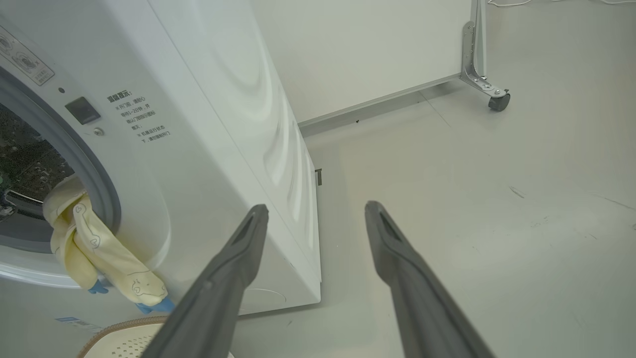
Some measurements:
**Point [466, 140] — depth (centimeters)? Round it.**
66

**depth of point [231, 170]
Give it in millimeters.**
257

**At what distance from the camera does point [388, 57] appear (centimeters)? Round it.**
72

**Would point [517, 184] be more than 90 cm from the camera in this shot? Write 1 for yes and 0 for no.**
0

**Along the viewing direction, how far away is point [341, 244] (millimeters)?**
553

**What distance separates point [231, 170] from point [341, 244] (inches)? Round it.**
15

